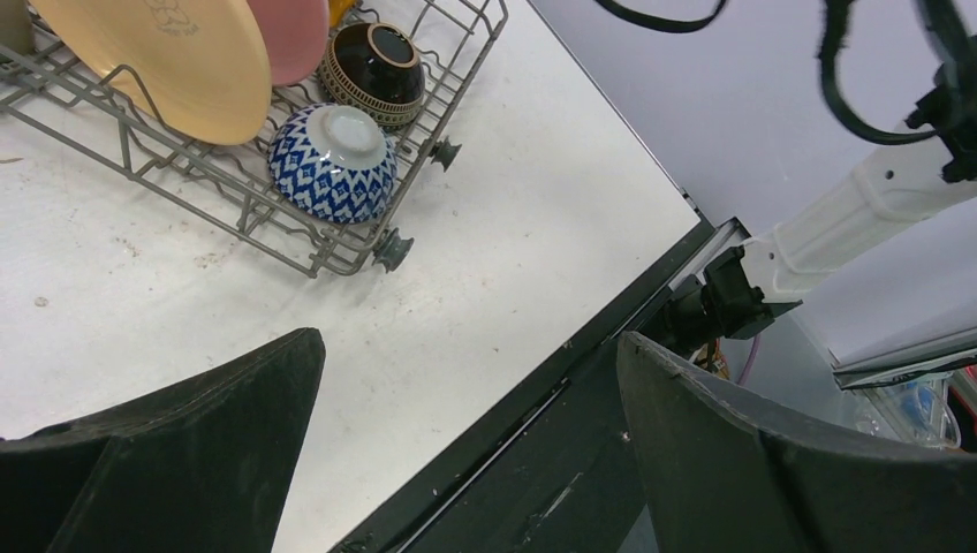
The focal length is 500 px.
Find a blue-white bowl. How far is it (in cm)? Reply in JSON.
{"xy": [331, 152], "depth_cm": 40.6}
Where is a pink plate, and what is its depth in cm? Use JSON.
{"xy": [289, 40], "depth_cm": 40.7}
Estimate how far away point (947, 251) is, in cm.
65.1
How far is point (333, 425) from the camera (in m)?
0.37
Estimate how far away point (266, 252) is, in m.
0.37
